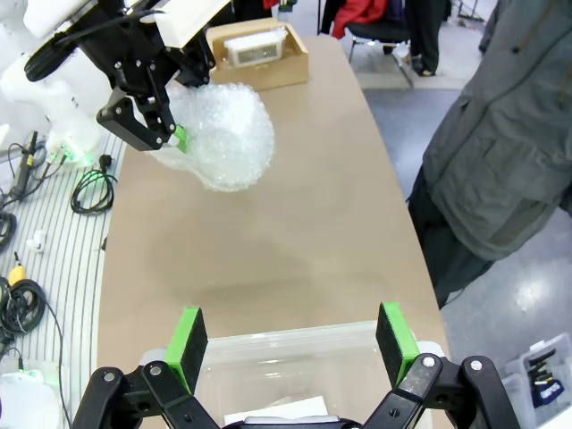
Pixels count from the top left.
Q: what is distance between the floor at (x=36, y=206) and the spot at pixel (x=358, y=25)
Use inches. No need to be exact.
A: 83
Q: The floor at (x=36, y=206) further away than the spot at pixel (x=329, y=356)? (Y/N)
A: Y.
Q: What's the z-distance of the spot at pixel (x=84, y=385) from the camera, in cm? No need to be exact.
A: 56
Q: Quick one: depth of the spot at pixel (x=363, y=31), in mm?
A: 1855
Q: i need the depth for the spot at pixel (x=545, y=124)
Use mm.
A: 389
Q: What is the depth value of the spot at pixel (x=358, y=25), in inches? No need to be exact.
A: 75
